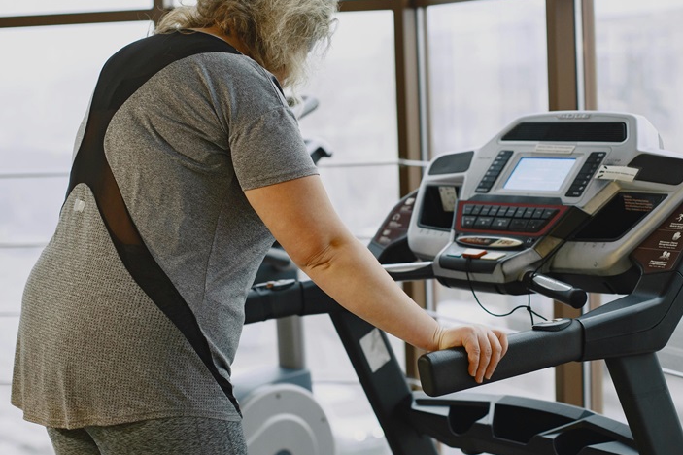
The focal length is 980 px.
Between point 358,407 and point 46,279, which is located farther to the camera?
point 358,407

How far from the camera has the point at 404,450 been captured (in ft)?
7.30

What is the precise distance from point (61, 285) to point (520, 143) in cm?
104

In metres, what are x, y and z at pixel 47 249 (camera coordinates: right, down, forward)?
(-0.45, 0.03, 1.52)

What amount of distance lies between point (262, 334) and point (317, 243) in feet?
8.29

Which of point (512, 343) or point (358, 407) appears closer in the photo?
point (512, 343)

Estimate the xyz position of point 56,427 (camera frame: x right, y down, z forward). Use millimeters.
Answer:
(-433, 304, 1499)

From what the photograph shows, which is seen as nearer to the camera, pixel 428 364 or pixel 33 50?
pixel 428 364

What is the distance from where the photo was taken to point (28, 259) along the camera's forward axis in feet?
13.0

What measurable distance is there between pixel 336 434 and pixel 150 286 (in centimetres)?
259

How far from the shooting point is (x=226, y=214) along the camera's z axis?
150 cm

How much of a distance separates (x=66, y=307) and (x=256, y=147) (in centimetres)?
37

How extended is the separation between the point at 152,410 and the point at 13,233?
274 cm

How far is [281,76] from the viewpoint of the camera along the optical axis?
5.37ft

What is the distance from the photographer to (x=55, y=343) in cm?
146

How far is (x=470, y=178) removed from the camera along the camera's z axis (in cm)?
208

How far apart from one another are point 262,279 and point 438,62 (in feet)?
3.64

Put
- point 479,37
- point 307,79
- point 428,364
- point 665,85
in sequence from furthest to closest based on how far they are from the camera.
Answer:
point 479,37
point 665,85
point 307,79
point 428,364

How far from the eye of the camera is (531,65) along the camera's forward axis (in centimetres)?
317

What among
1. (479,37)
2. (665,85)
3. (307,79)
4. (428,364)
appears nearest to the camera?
(428,364)

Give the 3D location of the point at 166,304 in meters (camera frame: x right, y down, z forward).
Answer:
(-0.26, 0.11, 1.44)

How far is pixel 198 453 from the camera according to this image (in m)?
1.48

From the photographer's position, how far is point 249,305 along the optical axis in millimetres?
2182
